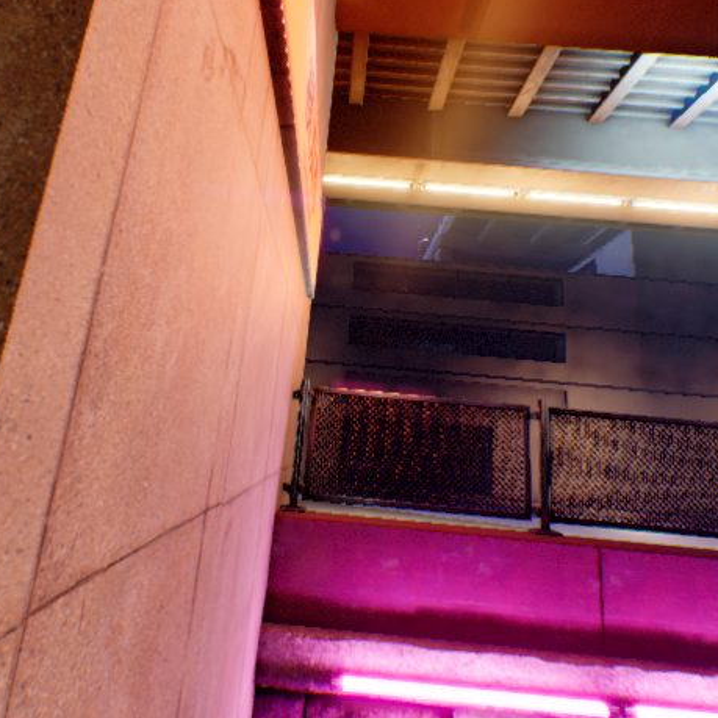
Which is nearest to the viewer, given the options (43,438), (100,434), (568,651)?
(43,438)

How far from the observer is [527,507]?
5.46m

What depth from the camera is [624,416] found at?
5.69 meters

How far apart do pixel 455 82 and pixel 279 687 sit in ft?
35.4

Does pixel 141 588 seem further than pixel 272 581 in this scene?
No

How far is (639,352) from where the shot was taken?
26.9 m

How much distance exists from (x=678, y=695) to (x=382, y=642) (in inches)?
94.7

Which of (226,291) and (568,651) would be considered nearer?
(226,291)

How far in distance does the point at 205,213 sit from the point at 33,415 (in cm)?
94

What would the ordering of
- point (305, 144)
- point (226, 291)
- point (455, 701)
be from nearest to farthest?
point (226, 291), point (305, 144), point (455, 701)

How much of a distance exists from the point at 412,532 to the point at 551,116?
9.97 meters

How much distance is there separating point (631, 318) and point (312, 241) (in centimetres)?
2666

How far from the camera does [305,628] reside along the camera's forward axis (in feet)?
14.9

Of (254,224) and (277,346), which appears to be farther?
(277,346)

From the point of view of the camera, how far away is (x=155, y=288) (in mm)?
1166

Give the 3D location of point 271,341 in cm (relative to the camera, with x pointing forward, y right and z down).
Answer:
(335, -60, -13)

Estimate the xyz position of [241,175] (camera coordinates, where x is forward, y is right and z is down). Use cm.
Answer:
(194, -48, -75)

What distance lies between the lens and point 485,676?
175 inches

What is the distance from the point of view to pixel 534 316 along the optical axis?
26.9 metres

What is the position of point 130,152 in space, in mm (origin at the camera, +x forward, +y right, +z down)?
(942, -460, -417)

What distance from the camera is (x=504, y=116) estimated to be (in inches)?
424

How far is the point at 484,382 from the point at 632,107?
1671 centimetres

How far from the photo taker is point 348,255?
1057 inches
